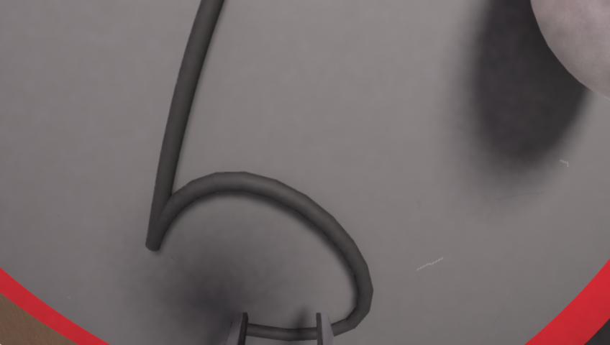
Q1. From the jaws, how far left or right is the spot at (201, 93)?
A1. Left by 0.024 metres.

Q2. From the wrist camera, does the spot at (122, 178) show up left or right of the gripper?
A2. Left.

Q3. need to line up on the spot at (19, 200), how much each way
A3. Left by 0.140 metres, up by 0.035 metres.

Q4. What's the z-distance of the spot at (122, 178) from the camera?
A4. Around 0.105 metres.

